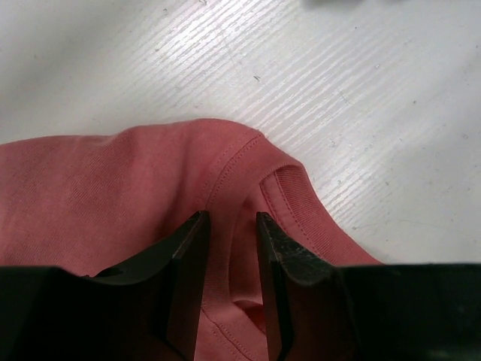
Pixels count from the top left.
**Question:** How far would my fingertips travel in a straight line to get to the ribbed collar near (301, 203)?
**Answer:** 3.8 centimeters

